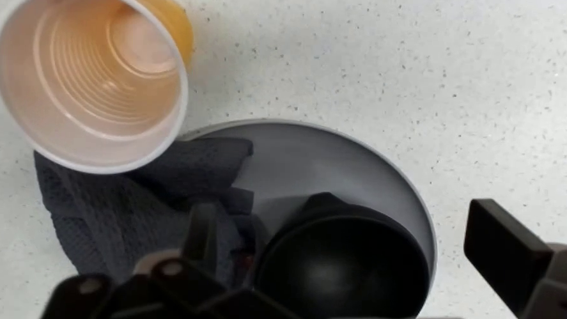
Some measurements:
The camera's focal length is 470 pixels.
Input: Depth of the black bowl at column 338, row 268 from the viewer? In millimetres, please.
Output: 357 millimetres
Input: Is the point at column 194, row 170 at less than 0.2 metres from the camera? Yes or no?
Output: No
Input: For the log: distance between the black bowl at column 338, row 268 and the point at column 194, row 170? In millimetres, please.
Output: 133 millimetres
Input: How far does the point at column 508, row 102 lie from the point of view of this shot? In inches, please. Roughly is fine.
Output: 14 inches
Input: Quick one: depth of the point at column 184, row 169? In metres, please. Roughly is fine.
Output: 0.32 metres
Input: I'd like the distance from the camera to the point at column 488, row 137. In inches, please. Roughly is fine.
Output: 14 inches
